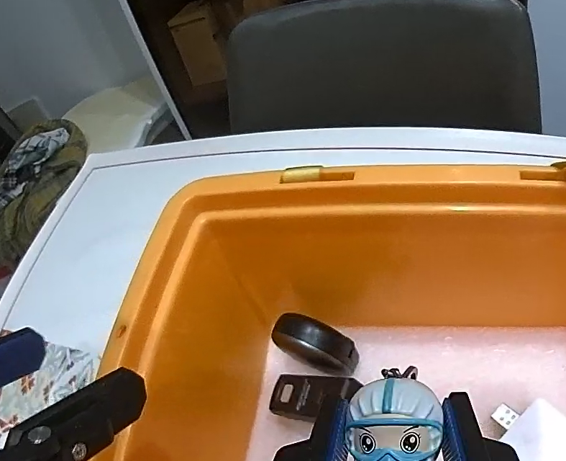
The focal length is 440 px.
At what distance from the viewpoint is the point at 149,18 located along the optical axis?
991mm

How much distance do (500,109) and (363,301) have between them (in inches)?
12.72

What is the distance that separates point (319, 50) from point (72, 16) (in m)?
1.329

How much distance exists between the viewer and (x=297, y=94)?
0.539m

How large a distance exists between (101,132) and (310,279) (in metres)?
1.244

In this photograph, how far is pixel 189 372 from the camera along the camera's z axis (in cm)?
23.0

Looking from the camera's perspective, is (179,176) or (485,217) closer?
(485,217)

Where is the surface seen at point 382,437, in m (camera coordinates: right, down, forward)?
(0.022, 0.049, 0.096)

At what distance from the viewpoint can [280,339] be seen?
10.88 inches

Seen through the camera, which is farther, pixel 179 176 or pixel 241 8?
pixel 241 8

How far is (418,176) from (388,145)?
254mm

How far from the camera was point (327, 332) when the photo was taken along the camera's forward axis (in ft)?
0.858

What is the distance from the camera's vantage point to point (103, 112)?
1416mm

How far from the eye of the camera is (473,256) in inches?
8.73

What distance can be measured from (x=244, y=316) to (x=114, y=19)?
144.6cm

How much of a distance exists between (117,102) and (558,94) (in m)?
1.316

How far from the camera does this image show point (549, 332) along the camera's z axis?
9.94 inches

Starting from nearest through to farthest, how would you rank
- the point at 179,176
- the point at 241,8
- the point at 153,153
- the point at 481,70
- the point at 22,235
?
the point at 481,70 < the point at 179,176 < the point at 153,153 < the point at 241,8 < the point at 22,235

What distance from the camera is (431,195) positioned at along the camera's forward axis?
0.203m

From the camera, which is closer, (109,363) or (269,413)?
(109,363)

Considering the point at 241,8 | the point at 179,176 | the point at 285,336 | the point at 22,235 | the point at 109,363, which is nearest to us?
the point at 109,363

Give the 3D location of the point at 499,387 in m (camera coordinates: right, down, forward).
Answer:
(0.136, 0.099, 0.246)

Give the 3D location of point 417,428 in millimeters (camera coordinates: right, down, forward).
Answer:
(31, 47, 95)
